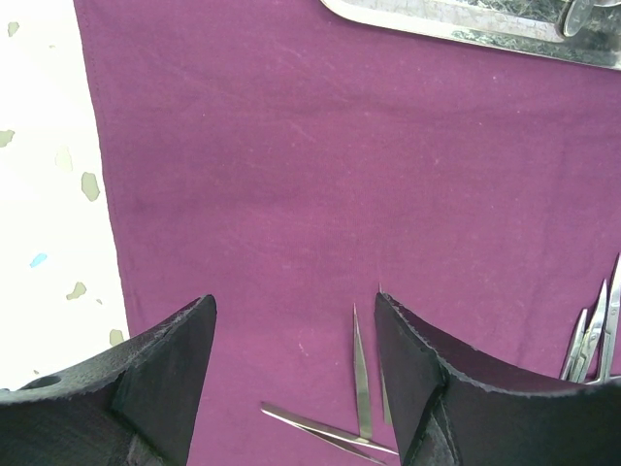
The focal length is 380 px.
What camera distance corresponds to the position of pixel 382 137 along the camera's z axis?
0.25m

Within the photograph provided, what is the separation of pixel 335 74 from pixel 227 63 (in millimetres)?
67

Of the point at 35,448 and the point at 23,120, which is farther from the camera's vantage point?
the point at 23,120

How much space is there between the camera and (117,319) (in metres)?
0.28

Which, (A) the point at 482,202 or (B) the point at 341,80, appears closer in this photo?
(B) the point at 341,80

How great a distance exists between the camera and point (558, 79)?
240 millimetres

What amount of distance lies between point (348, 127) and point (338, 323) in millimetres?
144

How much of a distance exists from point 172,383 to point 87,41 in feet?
0.73

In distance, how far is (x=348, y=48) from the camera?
9.06 inches

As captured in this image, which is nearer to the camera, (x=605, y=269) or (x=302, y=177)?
(x=302, y=177)

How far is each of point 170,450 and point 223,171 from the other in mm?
184

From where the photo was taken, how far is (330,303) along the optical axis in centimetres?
28.3

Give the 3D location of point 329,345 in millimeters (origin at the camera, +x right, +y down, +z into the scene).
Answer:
(10, 85, 294)

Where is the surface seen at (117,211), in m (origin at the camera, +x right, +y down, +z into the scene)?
(-0.136, -0.017, 0.257)

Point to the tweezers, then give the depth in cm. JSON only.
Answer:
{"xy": [361, 374], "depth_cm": 30.1}

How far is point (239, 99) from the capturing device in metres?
0.24

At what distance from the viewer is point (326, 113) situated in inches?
9.53

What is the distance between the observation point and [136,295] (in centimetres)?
27.6
